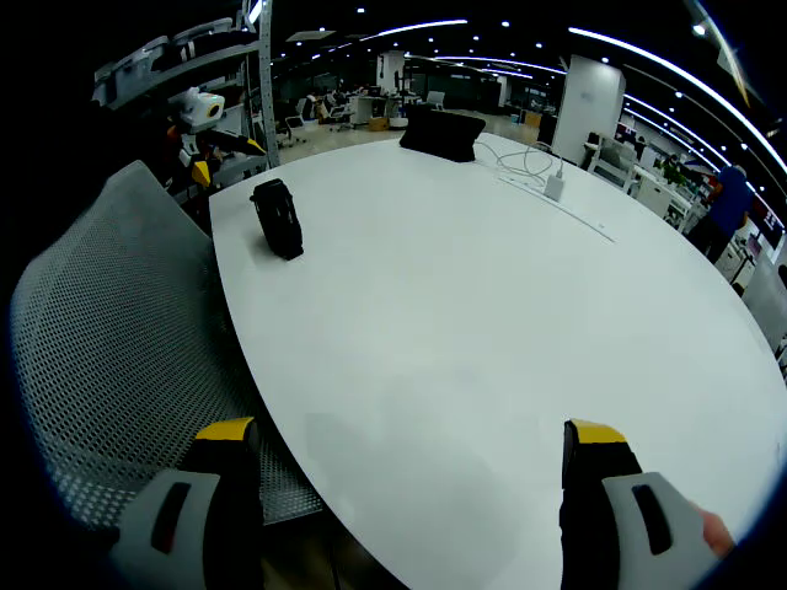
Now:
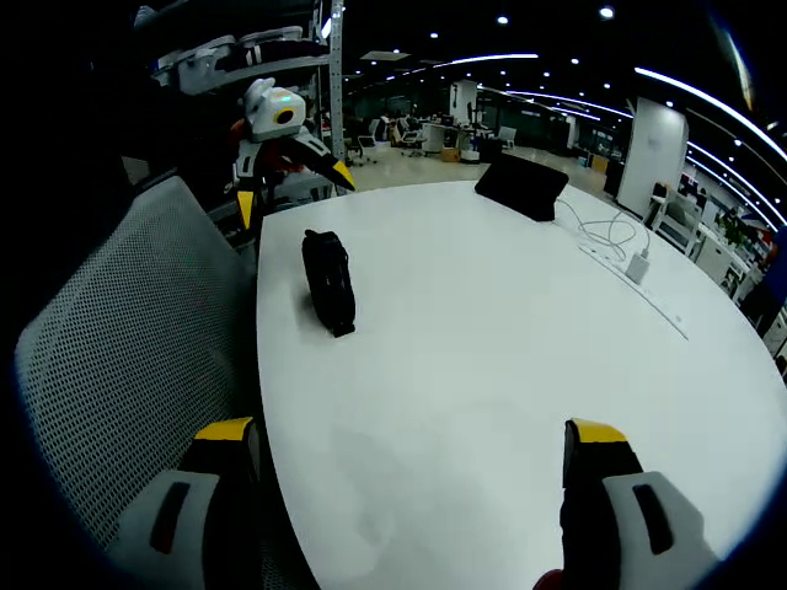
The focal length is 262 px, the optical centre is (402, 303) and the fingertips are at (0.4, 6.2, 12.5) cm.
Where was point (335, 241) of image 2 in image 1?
[280, 183]
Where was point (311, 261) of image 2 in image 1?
[262, 202]
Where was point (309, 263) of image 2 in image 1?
[260, 206]
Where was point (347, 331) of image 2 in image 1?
[298, 254]
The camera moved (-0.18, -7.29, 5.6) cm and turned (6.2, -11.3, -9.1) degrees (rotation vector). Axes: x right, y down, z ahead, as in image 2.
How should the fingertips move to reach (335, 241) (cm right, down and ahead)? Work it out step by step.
Same point in image 1: (280, 183)
Lens distortion: too large to triangulate
Estimated depth ≈ 27.1 cm
Right of the camera ≈ -7.3 cm
Down from the camera ≈ -6.7 cm
Offset = (right, down, depth) - fingertips = (-7.3, -6.7, 27.1) - (0.4, 6.2, 12.5) = (-7.7, -12.9, 14.6) cm
Between the fingers? no
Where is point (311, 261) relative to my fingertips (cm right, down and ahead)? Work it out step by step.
Same point in image 1: (262, 202)
Lens distortion: too large to triangulate
Estimated depth ≈ 27.1 cm
Right of the camera ≈ -9.9 cm
Down from the camera ≈ -4.6 cm
Offset = (right, down, depth) - fingertips = (-9.9, -4.6, 27.1) - (0.4, 6.2, 12.5) = (-10.3, -10.8, 14.6) cm
Between the fingers? no
